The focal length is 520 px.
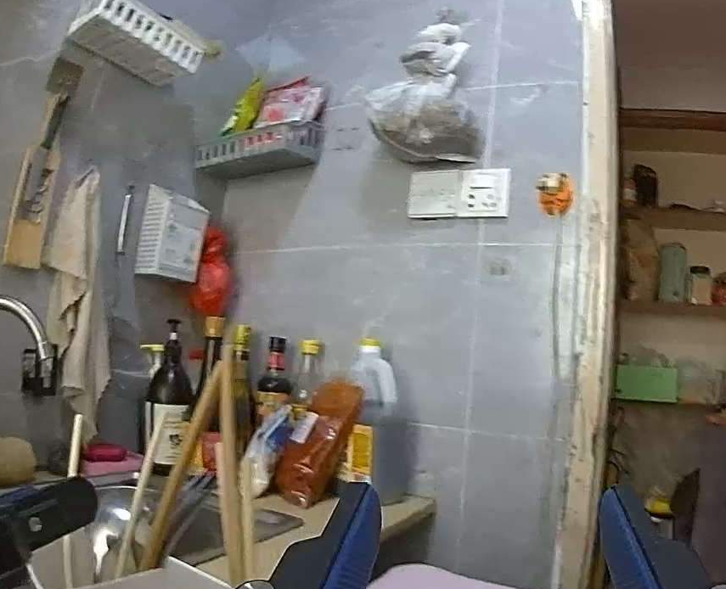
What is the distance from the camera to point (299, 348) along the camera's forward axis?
37.62 inches

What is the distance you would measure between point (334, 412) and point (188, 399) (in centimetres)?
27.0

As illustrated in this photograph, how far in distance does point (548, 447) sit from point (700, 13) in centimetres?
175.0

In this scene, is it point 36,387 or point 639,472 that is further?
point 639,472

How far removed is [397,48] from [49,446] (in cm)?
95.9

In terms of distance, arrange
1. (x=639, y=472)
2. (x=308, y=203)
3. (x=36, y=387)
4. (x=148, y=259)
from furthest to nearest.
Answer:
1. (x=639, y=472)
2. (x=308, y=203)
3. (x=148, y=259)
4. (x=36, y=387)

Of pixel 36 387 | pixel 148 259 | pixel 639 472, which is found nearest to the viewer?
pixel 36 387

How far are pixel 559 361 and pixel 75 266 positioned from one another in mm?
775

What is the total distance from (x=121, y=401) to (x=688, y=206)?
202.7 cm

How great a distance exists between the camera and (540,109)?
0.81m

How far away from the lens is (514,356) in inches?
30.17

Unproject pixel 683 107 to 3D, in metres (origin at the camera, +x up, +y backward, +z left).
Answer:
(0.832, -1.776, -1.267)

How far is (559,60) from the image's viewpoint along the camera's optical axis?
2.662 ft

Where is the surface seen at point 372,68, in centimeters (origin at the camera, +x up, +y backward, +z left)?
(45.9, -99.4, 0.0)

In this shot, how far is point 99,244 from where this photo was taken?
0.80m

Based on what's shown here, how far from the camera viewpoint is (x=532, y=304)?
2.514 feet

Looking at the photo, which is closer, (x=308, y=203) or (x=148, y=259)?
(x=148, y=259)

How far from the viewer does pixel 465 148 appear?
32.72 inches

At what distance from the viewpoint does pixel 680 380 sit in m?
1.65

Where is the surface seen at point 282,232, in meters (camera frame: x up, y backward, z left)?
(0.122, -1.025, 0.162)

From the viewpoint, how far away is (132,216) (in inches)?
35.55

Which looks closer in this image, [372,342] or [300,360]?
[372,342]

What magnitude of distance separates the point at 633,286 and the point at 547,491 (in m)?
1.42
